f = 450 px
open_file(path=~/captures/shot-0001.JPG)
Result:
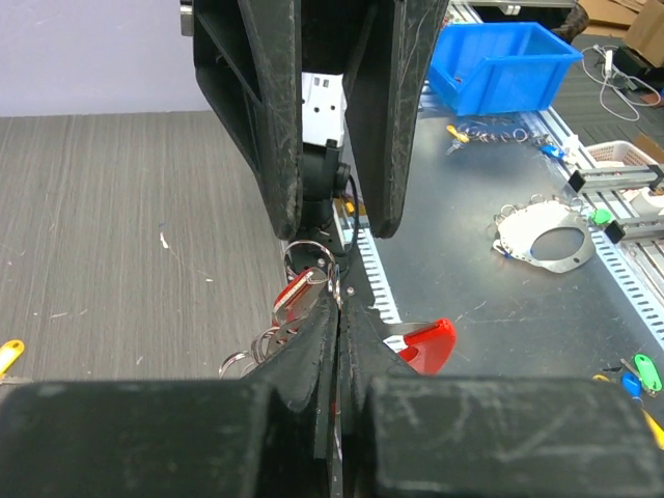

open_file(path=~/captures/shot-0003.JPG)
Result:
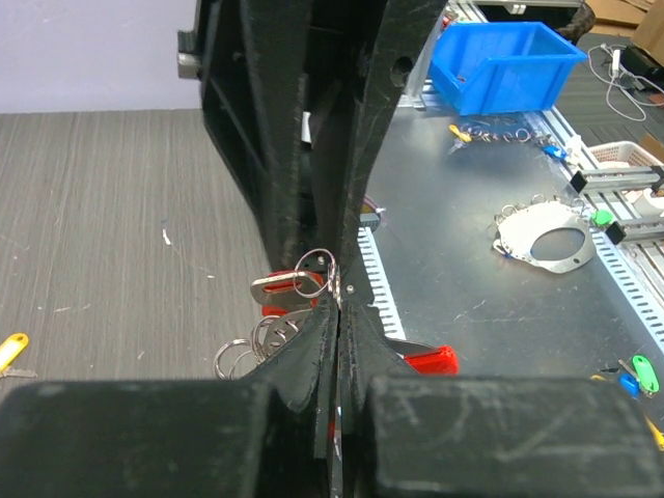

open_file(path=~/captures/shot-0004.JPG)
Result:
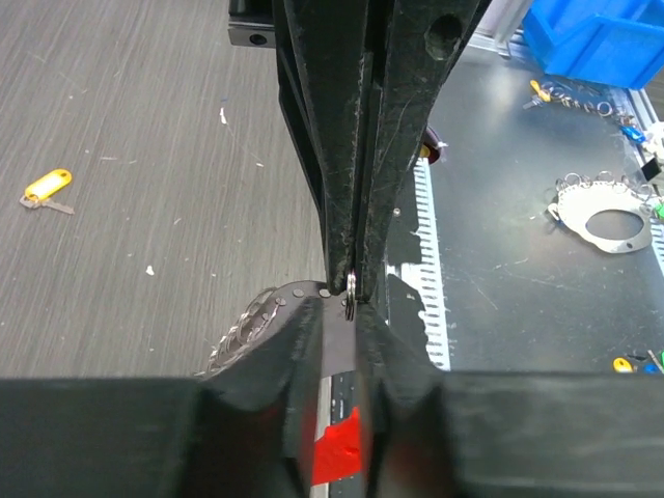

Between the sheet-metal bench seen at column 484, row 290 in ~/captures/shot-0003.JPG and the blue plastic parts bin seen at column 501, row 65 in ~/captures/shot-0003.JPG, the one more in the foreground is the sheet-metal bench.
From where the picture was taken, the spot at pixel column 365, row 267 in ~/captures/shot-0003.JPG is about 60.6 cm away.
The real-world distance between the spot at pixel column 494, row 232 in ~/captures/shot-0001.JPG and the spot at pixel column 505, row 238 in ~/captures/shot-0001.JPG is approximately 1.8 cm.
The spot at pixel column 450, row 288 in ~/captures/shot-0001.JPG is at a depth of 59.3 cm.
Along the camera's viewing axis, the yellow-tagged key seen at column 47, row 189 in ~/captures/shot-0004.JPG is 47.6 cm out.
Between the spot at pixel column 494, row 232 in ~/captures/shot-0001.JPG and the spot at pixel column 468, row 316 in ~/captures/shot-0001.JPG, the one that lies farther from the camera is the spot at pixel column 494, row 232 in ~/captures/shot-0001.JPG.
